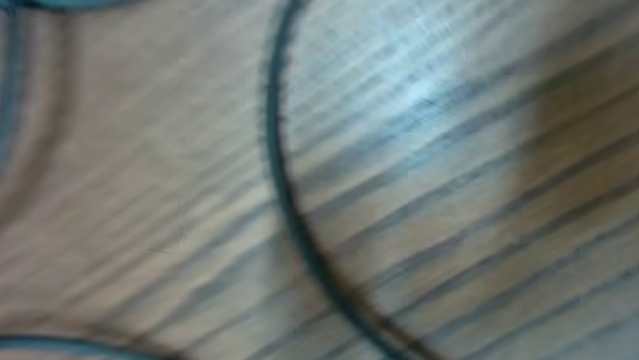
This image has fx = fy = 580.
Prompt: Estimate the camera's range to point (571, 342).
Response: Point (571, 342) lies at roughly 5.2 in from the camera.

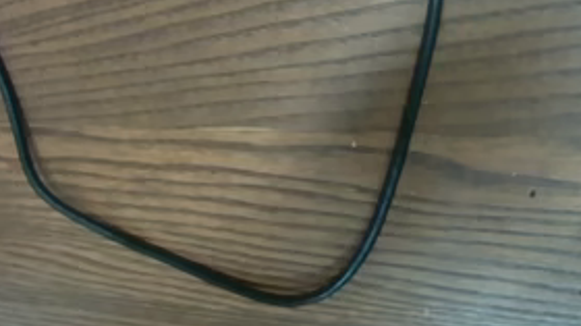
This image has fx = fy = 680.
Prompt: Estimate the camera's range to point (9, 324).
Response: Point (9, 324) lies at roughly 12.5 in from the camera.

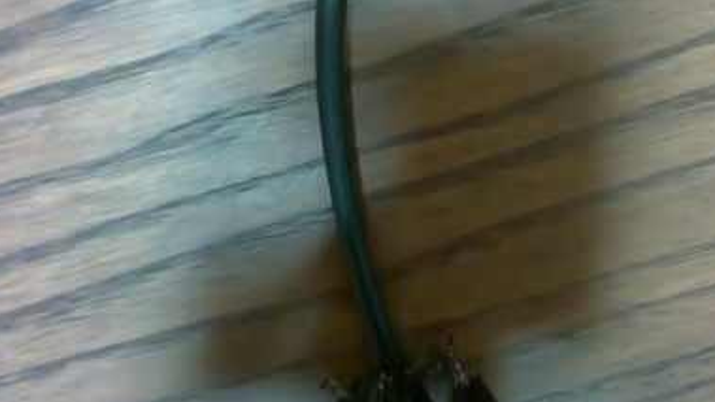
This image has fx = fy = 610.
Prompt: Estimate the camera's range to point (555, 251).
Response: Point (555, 251) lies at roughly 3.6 in from the camera.

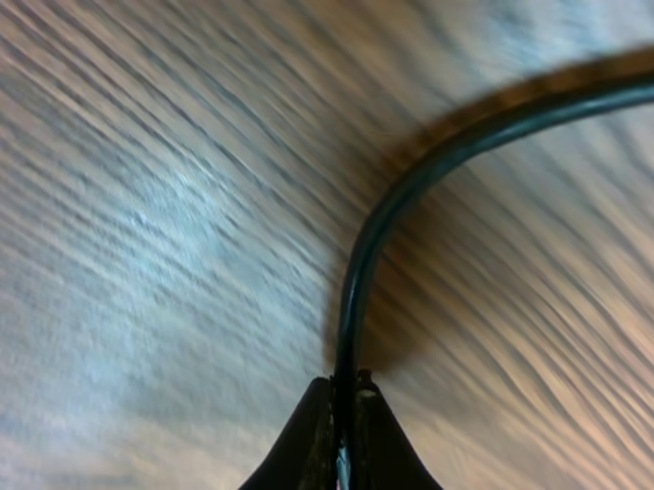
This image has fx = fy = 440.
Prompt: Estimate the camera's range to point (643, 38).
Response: Point (643, 38) lies at roughly 2.4 in from the camera.

